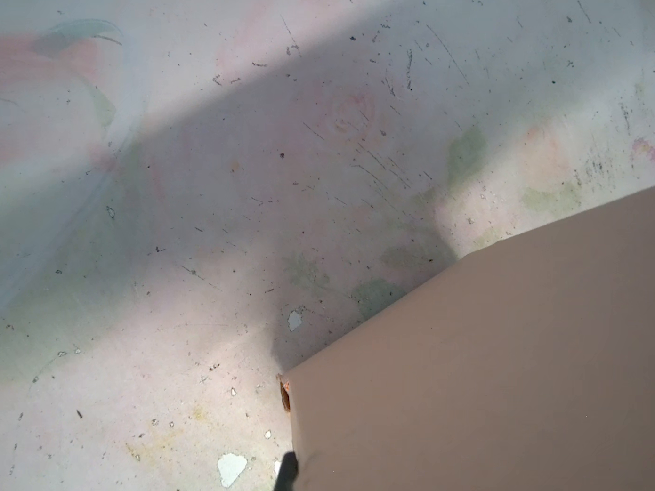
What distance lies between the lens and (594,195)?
0.905ft

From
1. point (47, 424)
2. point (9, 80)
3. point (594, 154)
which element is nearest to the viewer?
point (47, 424)

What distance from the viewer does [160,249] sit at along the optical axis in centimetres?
20.3

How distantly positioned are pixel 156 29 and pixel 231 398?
0.780ft

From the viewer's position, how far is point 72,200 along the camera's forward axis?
0.641 feet

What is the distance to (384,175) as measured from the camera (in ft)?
0.79

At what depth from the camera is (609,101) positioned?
28.9 centimetres

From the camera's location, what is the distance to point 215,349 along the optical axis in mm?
202

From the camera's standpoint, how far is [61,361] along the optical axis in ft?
0.60

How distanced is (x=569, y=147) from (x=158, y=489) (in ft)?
1.25

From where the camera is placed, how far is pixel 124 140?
207 millimetres

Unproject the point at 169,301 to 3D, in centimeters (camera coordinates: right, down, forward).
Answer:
(-10.6, 3.5, 20.0)

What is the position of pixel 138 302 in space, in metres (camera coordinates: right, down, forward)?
(-0.125, 0.035, 0.196)

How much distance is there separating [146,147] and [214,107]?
52 millimetres

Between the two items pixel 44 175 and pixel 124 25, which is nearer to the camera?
pixel 44 175

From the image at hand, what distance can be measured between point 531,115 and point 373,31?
13.6cm

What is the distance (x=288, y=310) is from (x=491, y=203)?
17.1 centimetres

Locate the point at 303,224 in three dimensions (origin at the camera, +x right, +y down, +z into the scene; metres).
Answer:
(-0.018, -0.012, 0.224)

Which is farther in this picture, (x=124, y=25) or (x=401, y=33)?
(x=401, y=33)

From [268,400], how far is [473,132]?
237 millimetres

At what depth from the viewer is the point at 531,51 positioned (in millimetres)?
279

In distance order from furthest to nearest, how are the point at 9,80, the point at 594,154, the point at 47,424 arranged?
the point at 594,154 > the point at 9,80 > the point at 47,424

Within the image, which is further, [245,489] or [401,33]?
[401,33]
